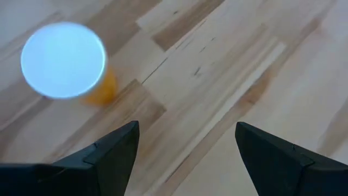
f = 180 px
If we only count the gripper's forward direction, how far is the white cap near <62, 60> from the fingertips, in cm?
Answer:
Looks like 0.6 centimetres.
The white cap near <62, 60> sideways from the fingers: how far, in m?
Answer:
0.075 metres left to line up with the white cap near <62, 60>.
